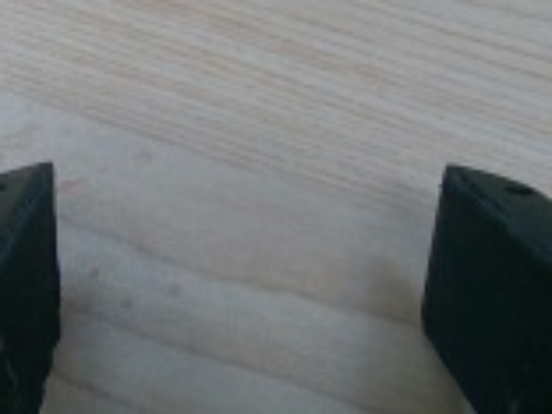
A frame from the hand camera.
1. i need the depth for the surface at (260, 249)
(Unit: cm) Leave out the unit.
12
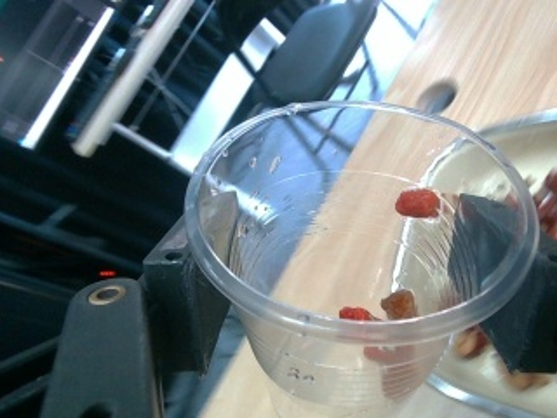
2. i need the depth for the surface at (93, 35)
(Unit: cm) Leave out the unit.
158
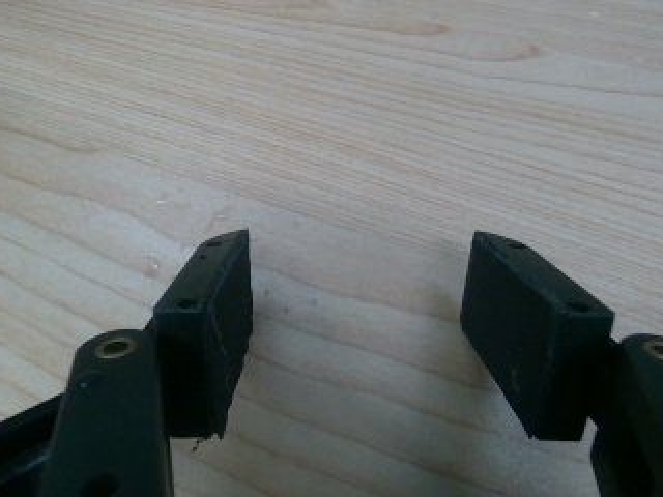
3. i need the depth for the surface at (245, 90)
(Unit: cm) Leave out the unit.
15
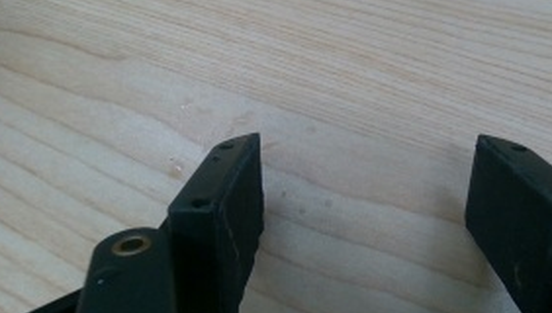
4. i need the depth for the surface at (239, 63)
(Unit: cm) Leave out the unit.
14
